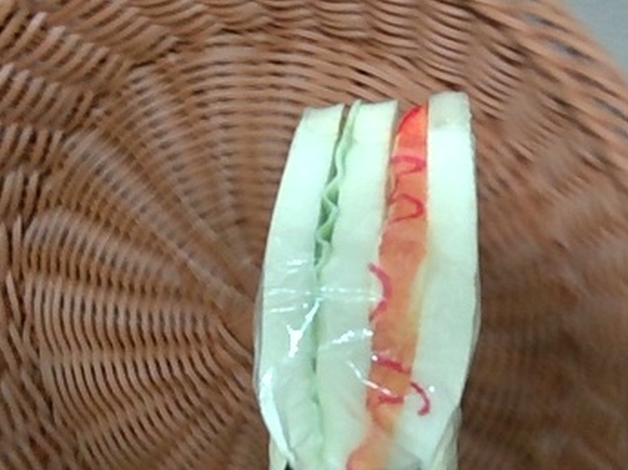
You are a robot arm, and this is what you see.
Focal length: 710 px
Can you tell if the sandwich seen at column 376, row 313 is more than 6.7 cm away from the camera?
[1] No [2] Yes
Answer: 2
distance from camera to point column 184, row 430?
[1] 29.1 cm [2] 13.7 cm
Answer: 1
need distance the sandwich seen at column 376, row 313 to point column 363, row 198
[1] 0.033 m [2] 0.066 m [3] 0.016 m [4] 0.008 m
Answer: 1
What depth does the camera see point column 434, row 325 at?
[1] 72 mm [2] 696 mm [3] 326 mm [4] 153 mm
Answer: 4
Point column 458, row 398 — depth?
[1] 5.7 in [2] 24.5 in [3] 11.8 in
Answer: 1
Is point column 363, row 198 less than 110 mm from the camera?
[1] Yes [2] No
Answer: 2
